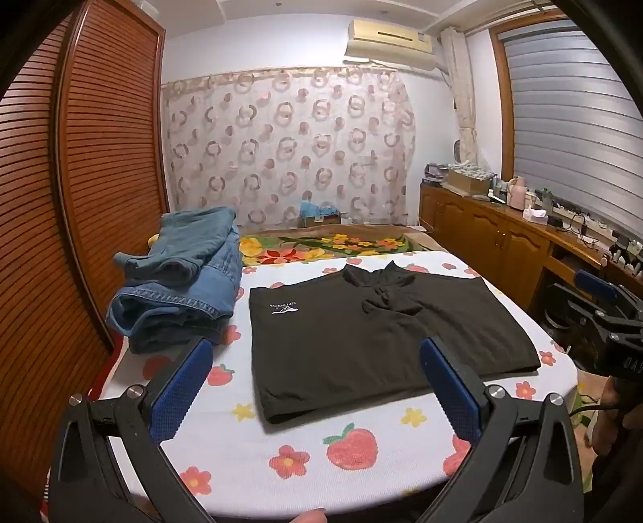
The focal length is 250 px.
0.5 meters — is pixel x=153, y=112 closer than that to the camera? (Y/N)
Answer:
N
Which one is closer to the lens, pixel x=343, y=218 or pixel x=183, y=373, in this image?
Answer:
pixel x=183, y=373
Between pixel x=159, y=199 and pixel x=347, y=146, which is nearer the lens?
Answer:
pixel x=159, y=199
